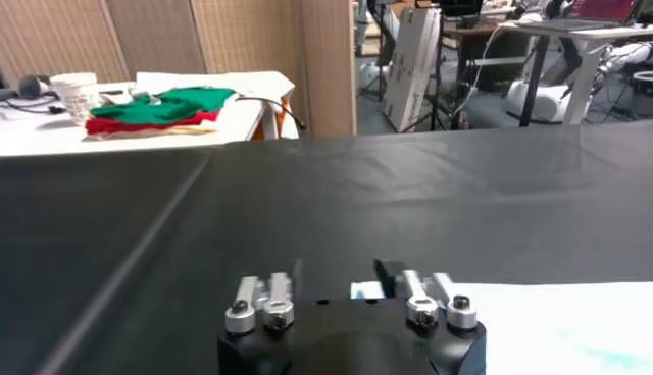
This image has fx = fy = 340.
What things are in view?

There is a gripper, a black-covered table, white material, a pile of colored cloth, a cup, headphones, wooden panels, and desks with equipment.

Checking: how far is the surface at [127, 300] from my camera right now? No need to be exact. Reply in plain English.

I'd say 27 centimetres.

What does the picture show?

A black gripper with silver metal linkages faces a dark-covered table, with folded cloth on a white table and a cluttered work area behind it.

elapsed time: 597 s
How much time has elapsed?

597 seconds

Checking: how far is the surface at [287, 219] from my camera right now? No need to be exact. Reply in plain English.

Estimated at 35 centimetres.

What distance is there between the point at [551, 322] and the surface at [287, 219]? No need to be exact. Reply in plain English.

The distance is about 24 centimetres.

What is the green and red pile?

It is a pile of folded cloth.

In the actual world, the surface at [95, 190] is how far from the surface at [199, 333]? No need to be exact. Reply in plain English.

About 30 centimetres apart.

